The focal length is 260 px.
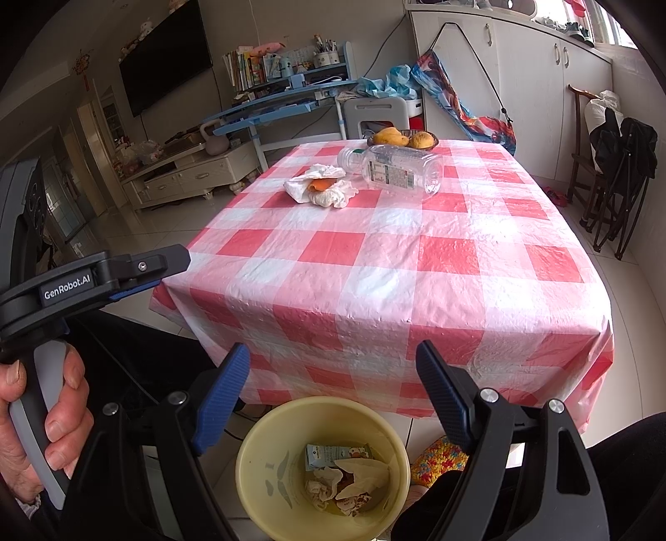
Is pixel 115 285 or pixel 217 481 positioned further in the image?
pixel 217 481

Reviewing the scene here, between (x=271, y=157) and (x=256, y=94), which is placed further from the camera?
(x=271, y=157)

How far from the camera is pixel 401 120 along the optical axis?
1.006 m

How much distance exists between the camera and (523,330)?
5.75 inches

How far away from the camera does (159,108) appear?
60.35 inches

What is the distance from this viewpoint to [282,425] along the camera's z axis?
0.318 metres

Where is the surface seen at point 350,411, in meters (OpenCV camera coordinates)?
(0.023, 0.172, 0.304)

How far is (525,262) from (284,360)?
0.911 ft

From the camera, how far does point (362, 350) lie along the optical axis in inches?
8.44

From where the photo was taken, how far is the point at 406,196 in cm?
30.4

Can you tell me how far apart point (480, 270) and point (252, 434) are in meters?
0.324

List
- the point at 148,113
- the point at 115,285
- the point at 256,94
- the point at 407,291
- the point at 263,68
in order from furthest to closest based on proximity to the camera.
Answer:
the point at 148,113, the point at 256,94, the point at 263,68, the point at 407,291, the point at 115,285

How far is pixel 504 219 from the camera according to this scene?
0.776 feet

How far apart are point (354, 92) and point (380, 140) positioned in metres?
0.954

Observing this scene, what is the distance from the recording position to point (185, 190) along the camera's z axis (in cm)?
164.5

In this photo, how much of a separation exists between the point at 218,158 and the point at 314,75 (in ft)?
2.551

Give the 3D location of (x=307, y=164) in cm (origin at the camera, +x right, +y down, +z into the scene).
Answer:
(-4.8, -22.4, 46.1)

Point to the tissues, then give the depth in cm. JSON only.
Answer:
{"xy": [322, 189], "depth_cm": 31.5}
